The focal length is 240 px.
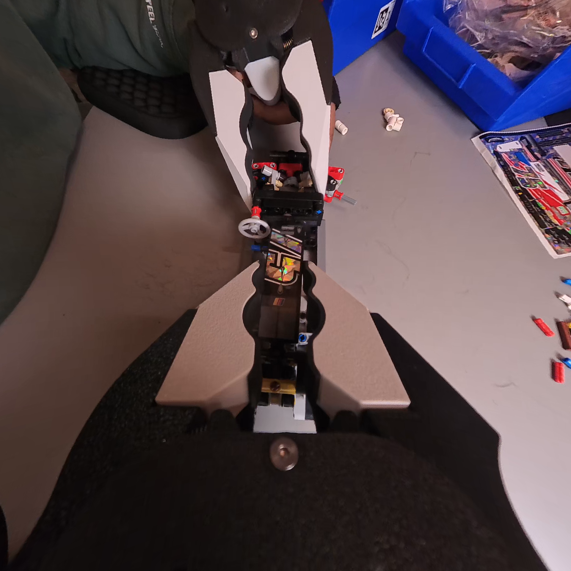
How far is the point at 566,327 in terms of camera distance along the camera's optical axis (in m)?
0.20

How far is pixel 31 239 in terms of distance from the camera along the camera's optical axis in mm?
220

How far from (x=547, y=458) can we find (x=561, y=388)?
0.05 m

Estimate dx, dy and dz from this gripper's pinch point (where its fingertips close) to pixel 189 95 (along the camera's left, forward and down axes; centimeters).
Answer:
(11.1, 12.4, -20.5)

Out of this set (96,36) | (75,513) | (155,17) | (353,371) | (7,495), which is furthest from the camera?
(96,36)

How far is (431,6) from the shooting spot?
0.31 metres

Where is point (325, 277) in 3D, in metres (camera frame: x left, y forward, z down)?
(-0.019, 0.115, -0.004)

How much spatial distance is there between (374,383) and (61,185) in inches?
13.34

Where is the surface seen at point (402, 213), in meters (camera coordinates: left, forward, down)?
(-0.119, 0.243, -0.073)

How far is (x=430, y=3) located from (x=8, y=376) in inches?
23.59

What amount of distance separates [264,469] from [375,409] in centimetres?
3.1

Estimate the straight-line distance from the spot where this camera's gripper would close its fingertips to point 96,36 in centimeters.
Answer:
34.9

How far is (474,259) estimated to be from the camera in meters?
0.22

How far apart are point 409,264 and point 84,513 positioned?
242mm

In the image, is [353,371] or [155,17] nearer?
[353,371]

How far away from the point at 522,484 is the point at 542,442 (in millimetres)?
34

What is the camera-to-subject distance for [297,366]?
0.14 meters

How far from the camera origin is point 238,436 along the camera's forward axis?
2.05 inches

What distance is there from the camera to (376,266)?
8.68 inches

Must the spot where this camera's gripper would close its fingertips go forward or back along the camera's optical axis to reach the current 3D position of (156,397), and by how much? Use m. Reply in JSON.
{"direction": "back", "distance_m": 0.089}

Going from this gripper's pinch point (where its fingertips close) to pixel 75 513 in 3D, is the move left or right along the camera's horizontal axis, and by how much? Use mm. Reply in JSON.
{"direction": "left", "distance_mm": 39}

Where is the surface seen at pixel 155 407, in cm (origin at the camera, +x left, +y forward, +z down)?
(3.3, 6.1, 3.1)

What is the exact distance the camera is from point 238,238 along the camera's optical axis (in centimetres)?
22.9

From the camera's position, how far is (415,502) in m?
0.04

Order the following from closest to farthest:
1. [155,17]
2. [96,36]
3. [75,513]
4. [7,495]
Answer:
1. [75,513]
2. [7,495]
3. [155,17]
4. [96,36]

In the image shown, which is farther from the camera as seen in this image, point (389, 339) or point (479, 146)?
point (479, 146)
